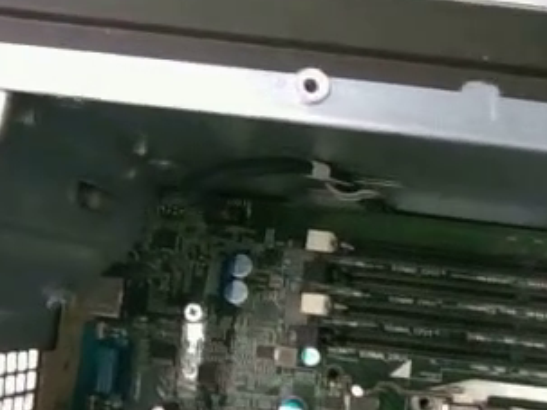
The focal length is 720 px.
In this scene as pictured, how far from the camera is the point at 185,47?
10.2 cm

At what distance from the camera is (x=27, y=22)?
10.6 cm

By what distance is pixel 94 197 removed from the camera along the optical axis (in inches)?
6.77

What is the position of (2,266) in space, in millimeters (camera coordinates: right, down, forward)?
(-54, 13, 152)

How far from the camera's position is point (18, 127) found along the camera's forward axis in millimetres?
136

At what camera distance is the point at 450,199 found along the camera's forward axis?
8.35 inches

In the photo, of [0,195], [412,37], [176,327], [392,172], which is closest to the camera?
[412,37]

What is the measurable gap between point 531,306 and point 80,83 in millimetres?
177

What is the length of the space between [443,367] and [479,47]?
160 millimetres

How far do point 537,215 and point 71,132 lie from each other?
0.440ft

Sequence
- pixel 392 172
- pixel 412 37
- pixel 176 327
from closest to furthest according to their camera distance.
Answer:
pixel 412 37 → pixel 392 172 → pixel 176 327

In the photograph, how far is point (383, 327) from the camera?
237 millimetres

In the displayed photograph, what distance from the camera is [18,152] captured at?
0.138 metres

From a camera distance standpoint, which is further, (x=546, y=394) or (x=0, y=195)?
(x=546, y=394)

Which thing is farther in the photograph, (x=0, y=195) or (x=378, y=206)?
(x=378, y=206)

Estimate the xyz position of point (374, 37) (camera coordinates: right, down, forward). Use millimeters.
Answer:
(14, -22, 98)

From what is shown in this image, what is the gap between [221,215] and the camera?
0.824ft

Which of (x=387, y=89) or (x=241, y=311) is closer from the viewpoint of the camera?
(x=387, y=89)

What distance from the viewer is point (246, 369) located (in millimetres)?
243

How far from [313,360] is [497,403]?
0.209ft

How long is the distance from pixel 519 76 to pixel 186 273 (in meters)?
0.172

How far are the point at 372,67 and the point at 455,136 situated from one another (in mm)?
15

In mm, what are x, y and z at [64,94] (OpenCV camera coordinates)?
(-28, -15, 105)
